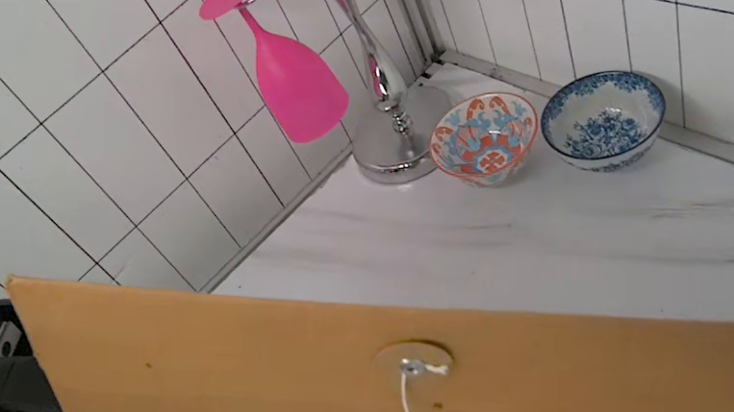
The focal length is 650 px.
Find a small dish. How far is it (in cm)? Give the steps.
Location: (601, 116)
Endpoints: (541, 121), (662, 121)
Span in the image = 662 - 541 = 121 px
Real span ≈ 11.8 cm
Distance = focal length × real span / span in the image = 650 × 11.8 / 121 = 63.4 cm
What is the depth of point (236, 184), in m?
0.865
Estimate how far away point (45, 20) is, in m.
0.657
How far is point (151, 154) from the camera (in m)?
0.774
